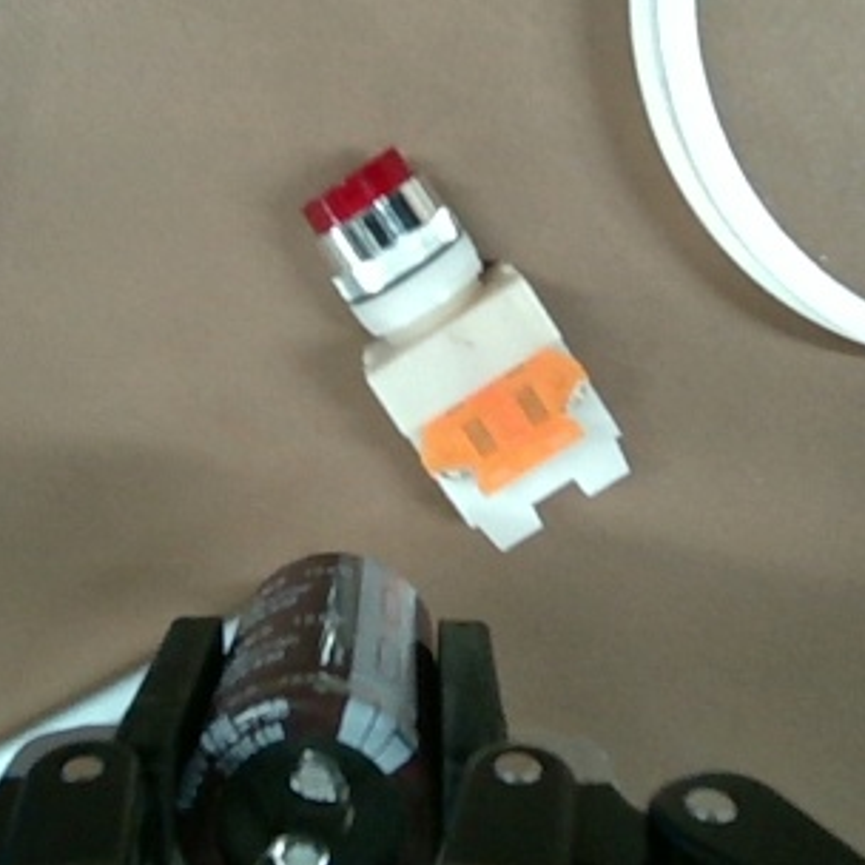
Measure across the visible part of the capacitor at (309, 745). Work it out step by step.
Physical size ~ 2.7 cm
Edge pixels: (197, 745), (433, 745)
Size in the image = 433 - 197 = 236 px
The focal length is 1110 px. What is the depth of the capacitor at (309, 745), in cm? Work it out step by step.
Depth = focal length * physical size / size in the image = 1110 * 2.7 / 236 = 12.7 cm
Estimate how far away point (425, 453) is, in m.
0.215
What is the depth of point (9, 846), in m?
0.099
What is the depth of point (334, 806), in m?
0.122
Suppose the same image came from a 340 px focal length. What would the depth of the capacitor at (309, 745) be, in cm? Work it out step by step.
Depth = focal length * physical size / size in the image = 340 * 2.7 / 236 = 3.9 cm
